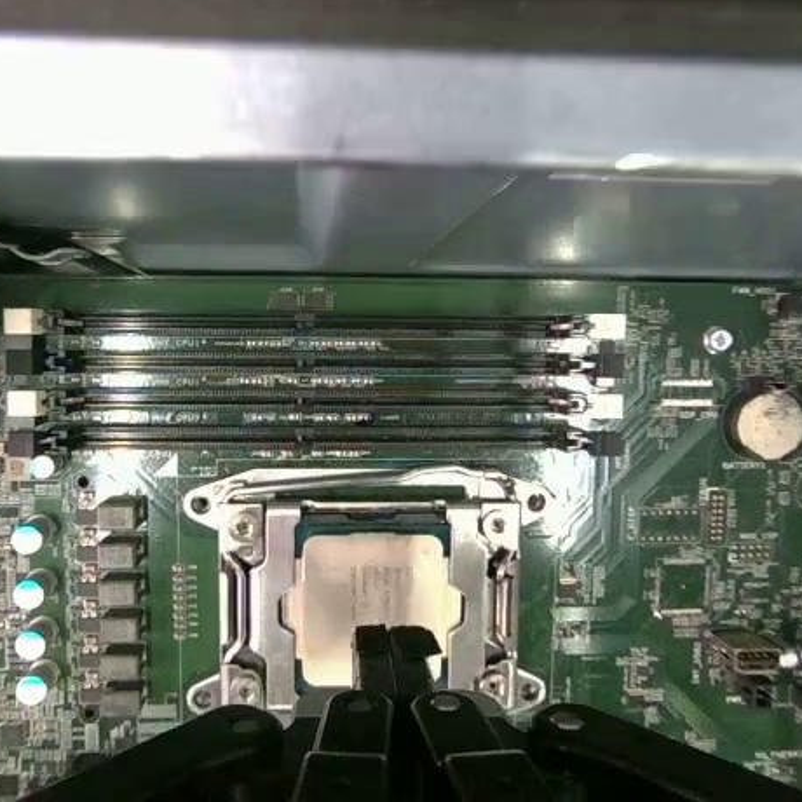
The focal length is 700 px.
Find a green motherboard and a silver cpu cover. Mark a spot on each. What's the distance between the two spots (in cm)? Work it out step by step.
Green motherboard: at (74, 401), depth: about 18.1 cm
Silver cpu cover: at (312, 567), depth: about 18.7 cm
Offset across the image: about 7.7 cm
Depth offset = 18.7 - 18.1 = 0.6 cm
Distance = sqrt(offset across the image^2 + depth offset^2) = sqrt(7.7^2 + 0.6^2) = 7.7 cm
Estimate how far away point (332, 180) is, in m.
0.095
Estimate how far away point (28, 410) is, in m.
0.169
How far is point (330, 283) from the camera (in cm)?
18.8
